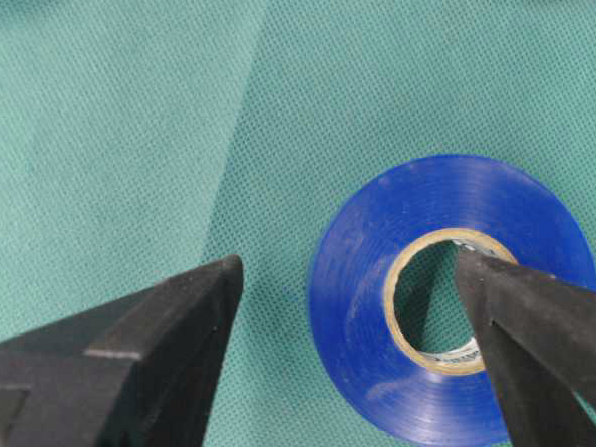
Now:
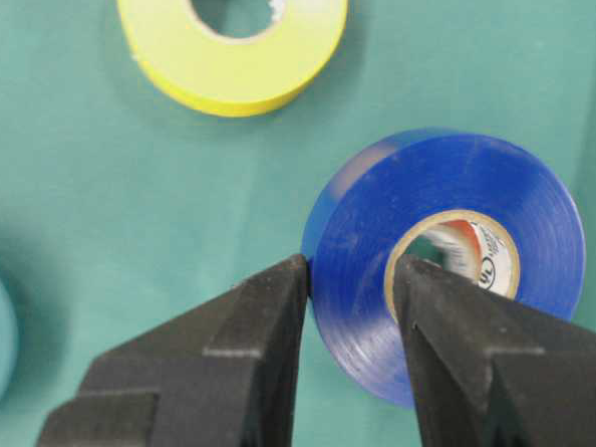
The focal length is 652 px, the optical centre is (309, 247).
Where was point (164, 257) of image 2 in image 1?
out of view
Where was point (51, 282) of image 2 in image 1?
out of view
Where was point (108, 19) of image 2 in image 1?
out of view
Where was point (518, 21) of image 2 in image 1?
out of view
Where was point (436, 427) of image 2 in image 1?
on the gripper
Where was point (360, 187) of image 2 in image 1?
moved
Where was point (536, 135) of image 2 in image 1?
out of view
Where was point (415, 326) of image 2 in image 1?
on the gripper
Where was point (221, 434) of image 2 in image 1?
on the gripper
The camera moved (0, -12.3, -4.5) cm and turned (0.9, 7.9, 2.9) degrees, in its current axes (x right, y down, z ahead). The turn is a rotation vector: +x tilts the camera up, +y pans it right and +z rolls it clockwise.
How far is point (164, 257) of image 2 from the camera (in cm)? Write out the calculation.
Same point in image 1: out of view, so can't triangulate
Depth by eye ≈ 22.3 cm
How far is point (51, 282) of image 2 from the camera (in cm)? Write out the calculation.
Same point in image 1: out of view, so can't triangulate
Depth by eye ≈ 21.6 cm
